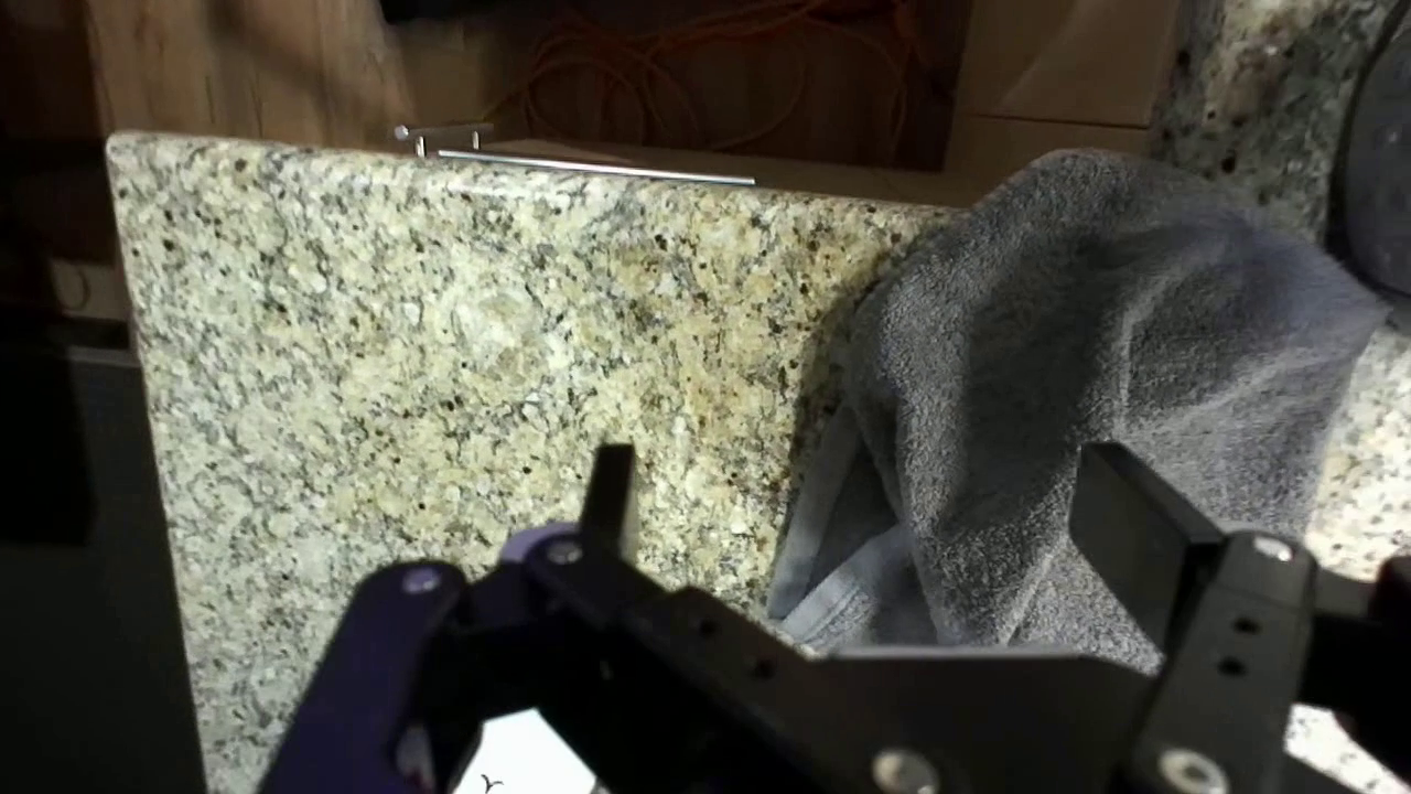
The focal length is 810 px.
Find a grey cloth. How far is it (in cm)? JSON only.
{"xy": [1115, 312], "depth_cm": 37.5}
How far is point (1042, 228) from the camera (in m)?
0.395
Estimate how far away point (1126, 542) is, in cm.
14.3
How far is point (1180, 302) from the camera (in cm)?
37.7
